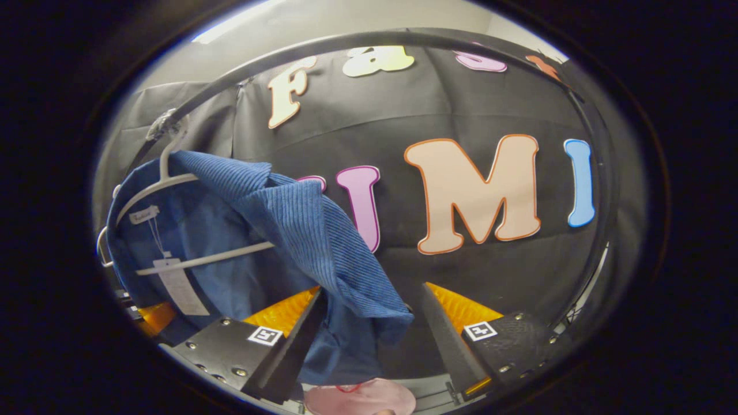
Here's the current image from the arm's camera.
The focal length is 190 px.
* **the point at <477, 128> camera depth:** 14.0 inches.
* **the point at <393, 177> camera depth:** 17.2 inches.
* **the point at <413, 347> camera depth:** 18.6 inches.
* **the point at <436, 206> camera depth:** 16.2 inches.
* **the point at <477, 307> camera depth:** 3.5 inches.
* **the point at <410, 199> camera depth:** 17.0 inches.
* **distance between the point at <457, 193> and the point at <410, 199>:** 4.5 inches.
